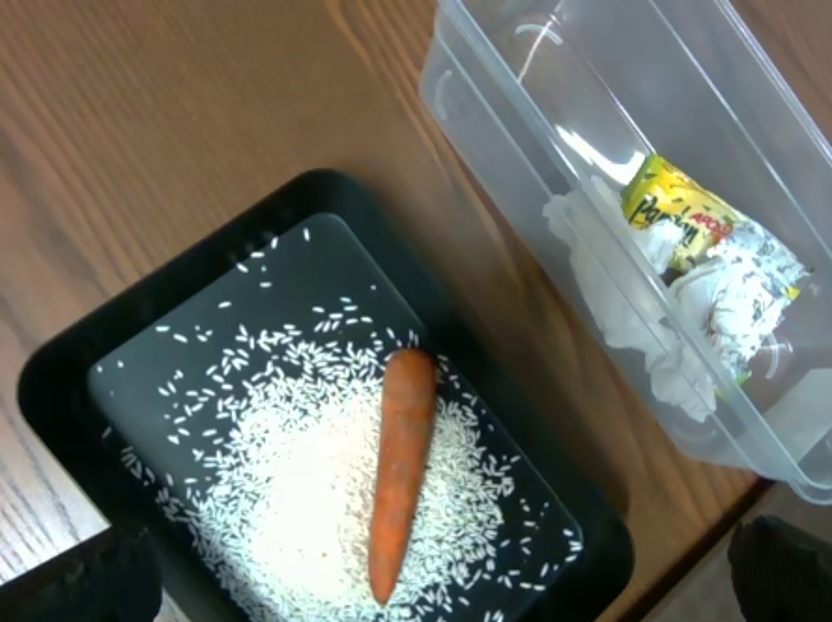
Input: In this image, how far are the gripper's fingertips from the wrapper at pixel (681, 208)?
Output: About 12.4 in
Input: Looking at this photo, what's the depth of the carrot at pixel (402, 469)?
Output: About 12.2 in
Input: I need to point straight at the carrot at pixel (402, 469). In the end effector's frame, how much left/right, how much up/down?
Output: Left: 0.8 in, down: 4.9 in
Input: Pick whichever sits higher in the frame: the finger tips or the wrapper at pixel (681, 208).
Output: The wrapper at pixel (681, 208)
